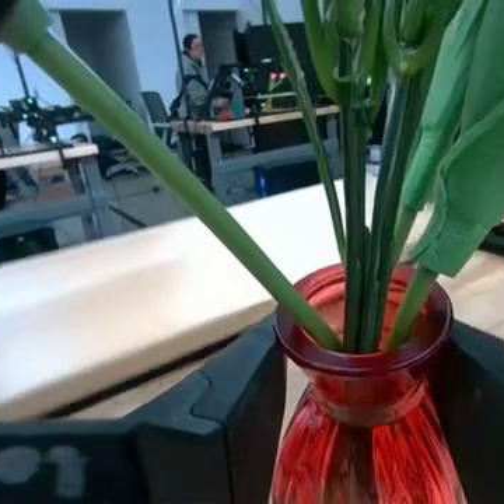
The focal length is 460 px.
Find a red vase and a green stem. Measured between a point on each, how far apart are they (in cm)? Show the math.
Red vase: at (364, 454), depth ~ 9.9 cm
Green stem: at (51, 55), depth ~ 5.9 cm
Offset across the image ~ 8.3 cm
Depth offset = 9.9 - 5.9 = 4.0 cm
Total distance = sqrt(offset across the image**2 + depth offset**2) = sqrt(8.3**2 + 4.0**2) = 9.2 cm
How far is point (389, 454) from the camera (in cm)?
10.0
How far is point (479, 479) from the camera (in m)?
0.08
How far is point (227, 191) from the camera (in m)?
3.56
